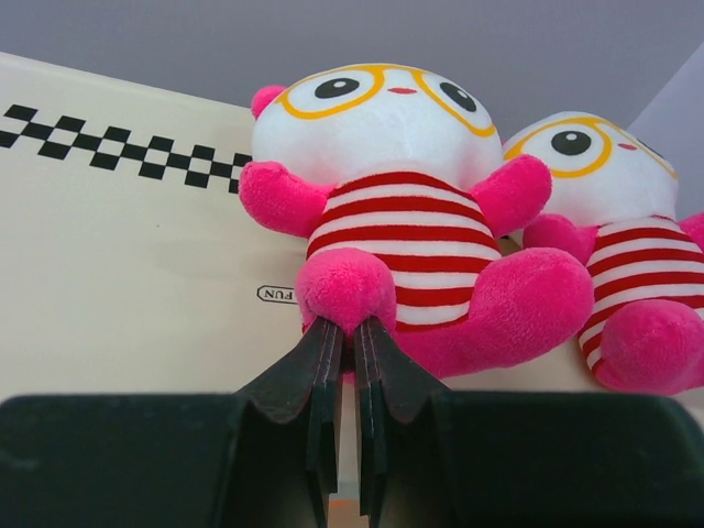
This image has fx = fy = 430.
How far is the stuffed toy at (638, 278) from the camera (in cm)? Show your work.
Actual span: about 17.1 cm
Edge pixels: (551, 115), (697, 387)
Span in pixels = sqrt((697 - 551)^2 + (387 - 115)^2) = 309 px
Depth = focal length * actual span / span in pixels = 430 * 17.1 / 309 = 23.8 cm
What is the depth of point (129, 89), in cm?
27.8
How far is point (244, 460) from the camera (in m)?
0.032
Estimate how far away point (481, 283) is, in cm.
15.4
